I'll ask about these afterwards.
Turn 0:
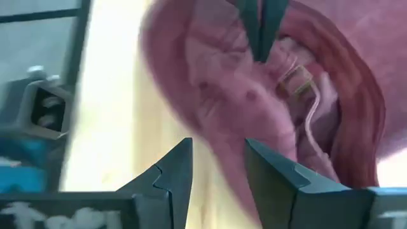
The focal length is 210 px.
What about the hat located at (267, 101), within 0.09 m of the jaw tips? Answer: Yes
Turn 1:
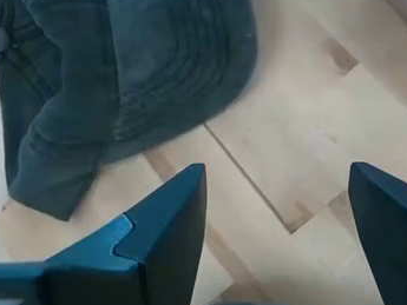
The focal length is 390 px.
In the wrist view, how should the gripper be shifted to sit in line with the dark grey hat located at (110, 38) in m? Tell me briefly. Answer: The offset is 0.081 m to the left and 0.027 m up.
